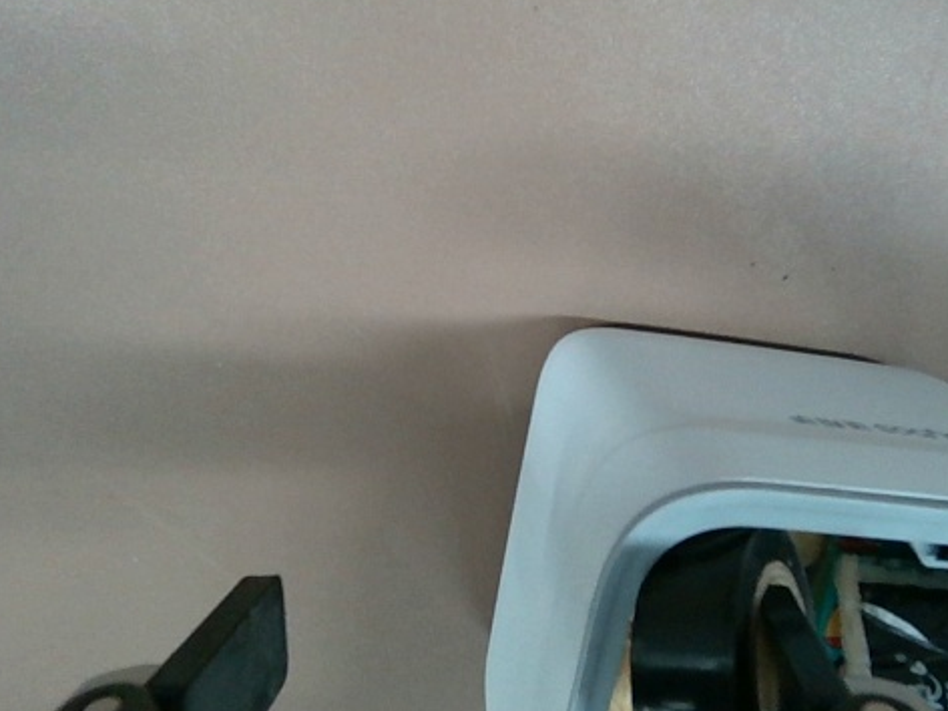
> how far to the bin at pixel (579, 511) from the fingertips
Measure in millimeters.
About 29 mm straight-line.
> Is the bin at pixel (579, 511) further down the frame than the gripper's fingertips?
No.
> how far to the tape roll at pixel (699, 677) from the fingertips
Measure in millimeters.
About 45 mm straight-line.
